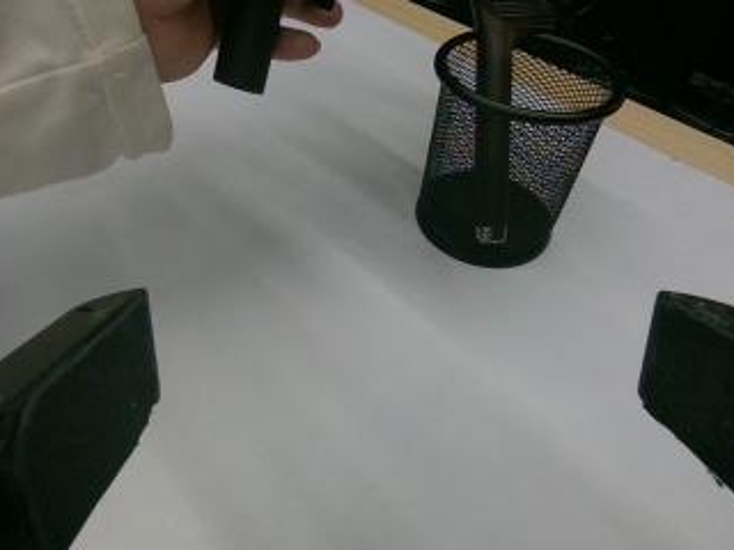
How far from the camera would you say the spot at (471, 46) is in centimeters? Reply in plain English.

The camera is 26.0 centimetres from the spot at (471, 46).

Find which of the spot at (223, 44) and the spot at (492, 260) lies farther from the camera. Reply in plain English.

That's the spot at (492, 260).

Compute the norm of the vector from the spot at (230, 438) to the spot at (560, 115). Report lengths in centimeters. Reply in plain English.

Just about 19.5 centimetres.

